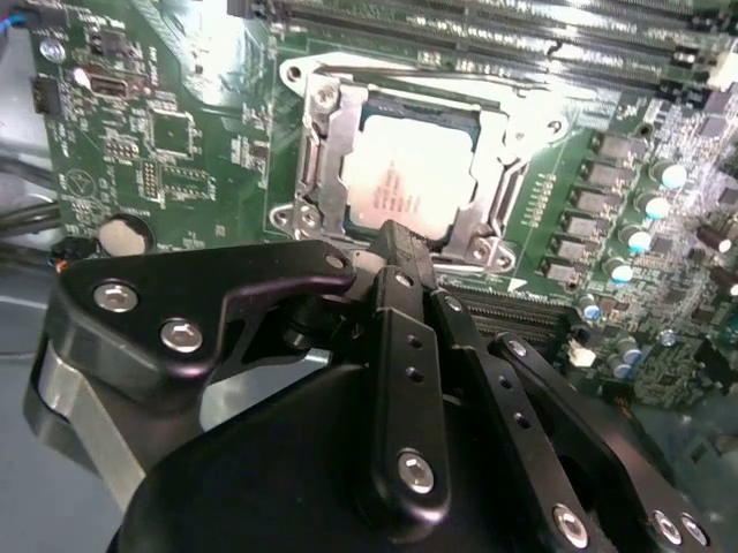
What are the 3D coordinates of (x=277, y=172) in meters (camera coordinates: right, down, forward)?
(-0.036, -0.040, 0.181)

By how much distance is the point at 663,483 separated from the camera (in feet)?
0.297

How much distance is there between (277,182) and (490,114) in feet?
0.279

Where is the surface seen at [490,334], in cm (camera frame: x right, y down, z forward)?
(5.6, 2.8, 20.9)

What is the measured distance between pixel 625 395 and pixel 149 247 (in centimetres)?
23.5

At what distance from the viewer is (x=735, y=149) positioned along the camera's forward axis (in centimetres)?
16.4

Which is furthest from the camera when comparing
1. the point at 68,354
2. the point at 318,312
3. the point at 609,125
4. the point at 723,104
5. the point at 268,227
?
the point at 268,227

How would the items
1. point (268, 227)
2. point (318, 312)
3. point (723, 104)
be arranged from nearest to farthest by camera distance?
1. point (318, 312)
2. point (723, 104)
3. point (268, 227)

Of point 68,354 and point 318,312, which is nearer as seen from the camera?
point 68,354

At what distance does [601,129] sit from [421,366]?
127mm

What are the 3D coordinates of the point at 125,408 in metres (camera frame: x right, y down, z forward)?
(-0.036, 0.020, 0.068)

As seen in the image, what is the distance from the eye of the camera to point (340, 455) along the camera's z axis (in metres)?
0.070

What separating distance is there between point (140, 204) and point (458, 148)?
0.437 ft

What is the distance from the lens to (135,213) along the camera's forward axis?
7.69 inches

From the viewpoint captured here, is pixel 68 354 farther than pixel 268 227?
No

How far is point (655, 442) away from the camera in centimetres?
20.4

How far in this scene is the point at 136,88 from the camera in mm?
164

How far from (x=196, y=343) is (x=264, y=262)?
0.032 meters

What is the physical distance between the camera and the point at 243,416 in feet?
0.229

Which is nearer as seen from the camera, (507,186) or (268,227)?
(507,186)

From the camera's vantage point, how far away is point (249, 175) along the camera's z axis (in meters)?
0.183

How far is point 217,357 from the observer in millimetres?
72
